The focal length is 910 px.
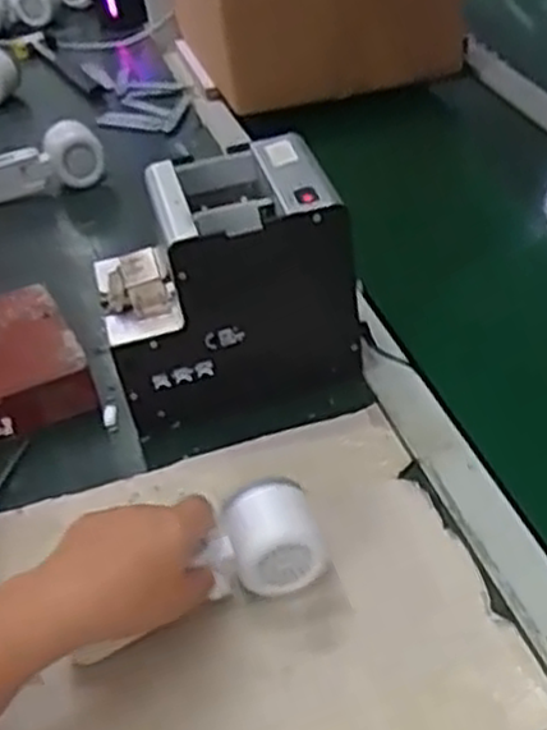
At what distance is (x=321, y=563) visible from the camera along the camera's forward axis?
1.789ft

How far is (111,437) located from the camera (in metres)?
0.720

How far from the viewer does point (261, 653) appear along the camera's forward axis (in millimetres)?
519

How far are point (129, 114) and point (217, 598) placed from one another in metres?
0.845

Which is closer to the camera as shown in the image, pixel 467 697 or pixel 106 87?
pixel 467 697

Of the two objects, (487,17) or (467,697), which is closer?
(467,697)

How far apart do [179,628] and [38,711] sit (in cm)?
9.3

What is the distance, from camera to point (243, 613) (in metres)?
0.541

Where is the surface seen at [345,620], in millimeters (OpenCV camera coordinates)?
(43, 153, 529)

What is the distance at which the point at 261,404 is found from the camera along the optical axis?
713 mm

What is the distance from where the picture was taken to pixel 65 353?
29.01 inches

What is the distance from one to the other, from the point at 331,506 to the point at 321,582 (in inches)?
2.83

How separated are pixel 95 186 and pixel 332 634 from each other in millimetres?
670

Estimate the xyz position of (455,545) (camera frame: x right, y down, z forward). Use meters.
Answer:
(0.115, 0.114, 0.562)

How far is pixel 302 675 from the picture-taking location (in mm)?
505

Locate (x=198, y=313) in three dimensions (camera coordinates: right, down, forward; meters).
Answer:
(-0.051, -0.032, 0.660)

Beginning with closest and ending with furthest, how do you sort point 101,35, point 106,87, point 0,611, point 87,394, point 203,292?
point 0,611 < point 203,292 < point 87,394 < point 106,87 < point 101,35

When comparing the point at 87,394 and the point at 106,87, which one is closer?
the point at 87,394

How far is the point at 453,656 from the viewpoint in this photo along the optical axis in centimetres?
49.3

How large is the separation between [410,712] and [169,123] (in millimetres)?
866

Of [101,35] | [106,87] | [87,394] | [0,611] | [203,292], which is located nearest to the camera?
[0,611]

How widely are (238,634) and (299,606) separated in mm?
41

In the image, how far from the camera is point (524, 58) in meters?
1.576
